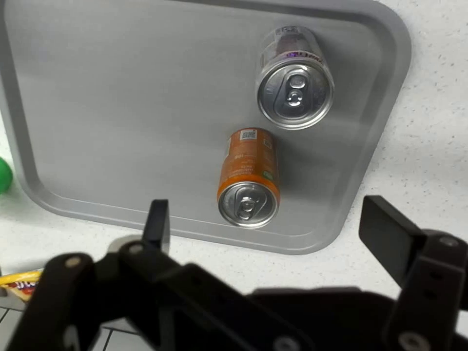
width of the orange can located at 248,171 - 5cm
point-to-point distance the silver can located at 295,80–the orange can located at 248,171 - 9cm
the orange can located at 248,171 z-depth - 31cm
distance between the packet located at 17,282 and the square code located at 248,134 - 47cm
